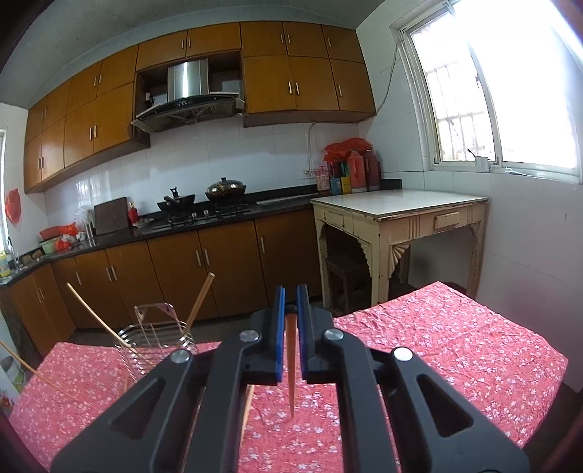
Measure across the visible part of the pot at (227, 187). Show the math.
Real size ~ 28.3 cm
Edges: (205, 191), (244, 184)
Size in pixels = sqrt((244 - 205)**2 + (191 - 184)**2) = 40 px
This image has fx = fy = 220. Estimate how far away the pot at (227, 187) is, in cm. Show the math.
Distance = focal length * real size / size in pixels = 220 * 28.3 / 40 = 155.7 cm
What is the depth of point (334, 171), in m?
1.893
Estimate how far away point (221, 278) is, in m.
1.426
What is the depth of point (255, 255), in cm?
144.9
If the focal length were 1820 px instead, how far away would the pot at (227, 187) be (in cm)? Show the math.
Distance = focal length * real size / size in pixels = 1820 * 28.3 / 40 = 1287.7 cm
